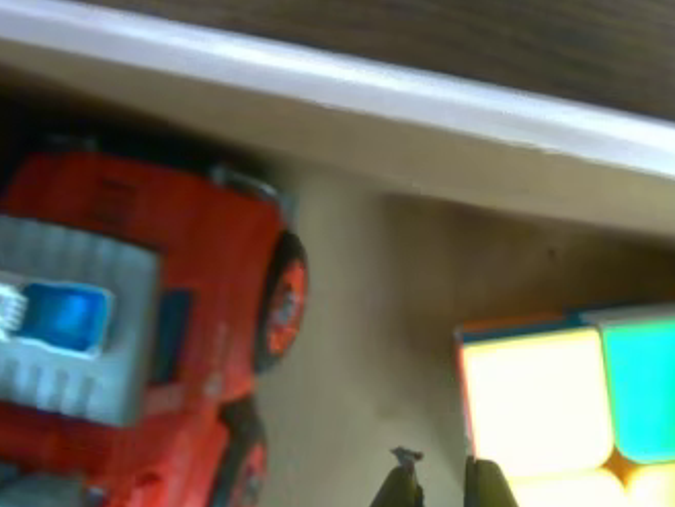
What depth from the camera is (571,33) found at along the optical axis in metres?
0.166

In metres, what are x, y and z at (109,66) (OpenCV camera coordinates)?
(-0.027, -0.023, 0.085)

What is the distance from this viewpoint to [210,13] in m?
0.180

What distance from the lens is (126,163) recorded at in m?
0.135

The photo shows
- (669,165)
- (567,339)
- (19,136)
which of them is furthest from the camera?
(19,136)

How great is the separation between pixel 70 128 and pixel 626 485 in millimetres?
131

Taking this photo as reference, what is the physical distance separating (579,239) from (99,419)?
0.113 metres

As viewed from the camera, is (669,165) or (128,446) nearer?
(669,165)

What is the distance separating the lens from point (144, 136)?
0.144m

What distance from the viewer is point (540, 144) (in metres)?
0.073

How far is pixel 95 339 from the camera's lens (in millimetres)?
105

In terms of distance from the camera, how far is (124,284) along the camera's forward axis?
109 millimetres

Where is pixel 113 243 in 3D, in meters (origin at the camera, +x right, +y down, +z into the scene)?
(-0.035, -0.002, 0.110)

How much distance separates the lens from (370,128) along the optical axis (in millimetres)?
86

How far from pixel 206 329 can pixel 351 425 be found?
5.7cm

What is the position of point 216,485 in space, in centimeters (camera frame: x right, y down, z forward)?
(-2.4, 4.6, 13.7)

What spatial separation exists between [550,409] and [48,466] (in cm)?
8.1

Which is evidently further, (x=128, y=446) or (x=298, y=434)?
(x=298, y=434)

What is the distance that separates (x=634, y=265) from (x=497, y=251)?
0.034 metres

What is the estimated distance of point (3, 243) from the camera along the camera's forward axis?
11.1 centimetres

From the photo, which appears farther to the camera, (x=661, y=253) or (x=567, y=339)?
(x=661, y=253)

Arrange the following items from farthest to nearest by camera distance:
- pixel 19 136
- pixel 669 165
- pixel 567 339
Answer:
pixel 19 136
pixel 567 339
pixel 669 165

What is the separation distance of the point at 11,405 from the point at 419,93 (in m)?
0.080
